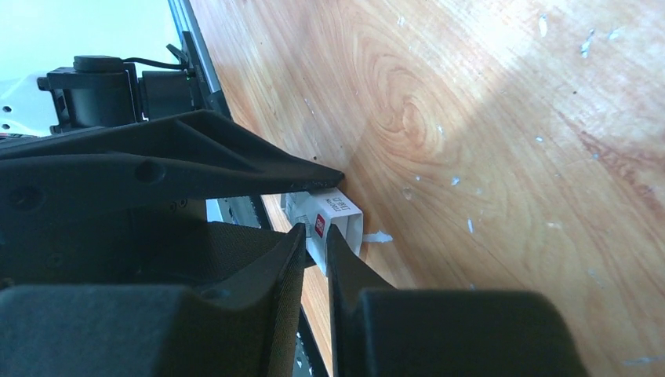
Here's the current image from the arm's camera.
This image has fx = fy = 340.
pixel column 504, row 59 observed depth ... 3 inches
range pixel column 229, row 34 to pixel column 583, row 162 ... 12 inches
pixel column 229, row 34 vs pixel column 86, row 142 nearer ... Pixel column 86, row 142
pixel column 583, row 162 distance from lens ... 3 inches
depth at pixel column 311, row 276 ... 8 inches
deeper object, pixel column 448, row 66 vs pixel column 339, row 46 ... Pixel column 339, row 46
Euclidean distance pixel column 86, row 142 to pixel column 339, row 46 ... 4 inches
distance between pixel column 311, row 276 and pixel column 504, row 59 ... 6 inches
